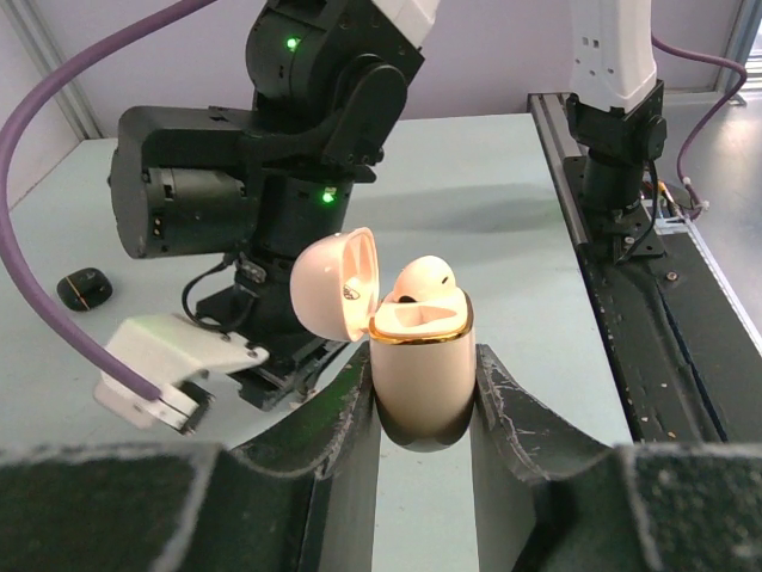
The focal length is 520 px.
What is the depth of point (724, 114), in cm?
73.9
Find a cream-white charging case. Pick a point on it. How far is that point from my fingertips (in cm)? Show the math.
Where the fingertips would meet: at (430, 353), depth ≈ 14.9 cm
Cream-white charging case: at (419, 333), depth ≈ 10.1 cm
Forward = object depth − fingertip depth = 10.1 − 14.9 = -4.8 cm
Right of the fingertips ≈ -0.2 cm
Down from the fingertips ≈ -1.0 cm
Straight-line distance = √(forward² + right² + down²) = √((-4.8)² + (-0.2)² + (-1.0)²) = 4.9 cm
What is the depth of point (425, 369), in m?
0.10
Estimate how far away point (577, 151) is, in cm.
68.8
